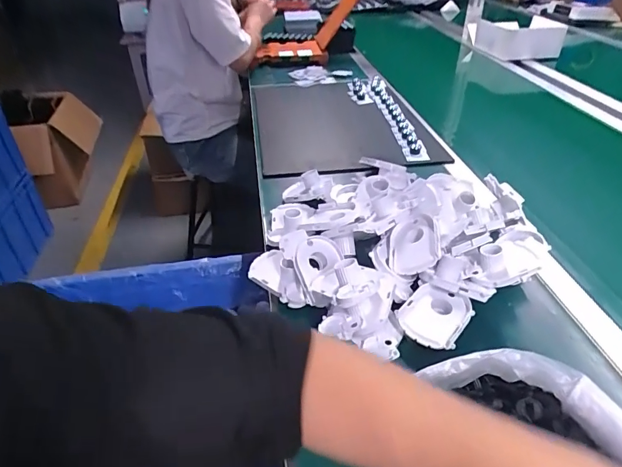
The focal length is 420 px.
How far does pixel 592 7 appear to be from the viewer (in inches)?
56.09

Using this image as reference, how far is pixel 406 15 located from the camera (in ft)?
5.51

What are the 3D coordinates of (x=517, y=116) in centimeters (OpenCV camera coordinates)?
(72.2, -40.8, 148.1)

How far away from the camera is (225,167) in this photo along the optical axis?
3.887 feet

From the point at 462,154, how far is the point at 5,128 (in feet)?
5.42

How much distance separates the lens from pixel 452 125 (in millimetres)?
1622

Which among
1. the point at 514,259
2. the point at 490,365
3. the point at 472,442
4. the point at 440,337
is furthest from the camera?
the point at 514,259

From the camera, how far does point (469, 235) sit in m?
0.54

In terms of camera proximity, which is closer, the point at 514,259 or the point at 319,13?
the point at 514,259

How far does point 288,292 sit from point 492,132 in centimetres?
133.9

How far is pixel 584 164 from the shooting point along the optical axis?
1.49 m

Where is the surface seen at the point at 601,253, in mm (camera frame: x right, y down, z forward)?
(1102, 75, 1607)

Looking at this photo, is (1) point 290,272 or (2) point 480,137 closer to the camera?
(1) point 290,272

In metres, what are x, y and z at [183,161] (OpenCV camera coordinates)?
(-0.375, -0.212, 1.250)

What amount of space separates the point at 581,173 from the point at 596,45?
0.49 m

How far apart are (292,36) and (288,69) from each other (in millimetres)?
237

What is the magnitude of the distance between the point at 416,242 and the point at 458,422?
11.92 inches

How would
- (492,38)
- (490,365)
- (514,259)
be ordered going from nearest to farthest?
(490,365)
(514,259)
(492,38)

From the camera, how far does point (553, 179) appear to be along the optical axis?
5.240 ft

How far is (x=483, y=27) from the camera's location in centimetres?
127.4

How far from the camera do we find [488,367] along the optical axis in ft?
1.13

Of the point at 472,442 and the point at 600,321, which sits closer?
the point at 472,442
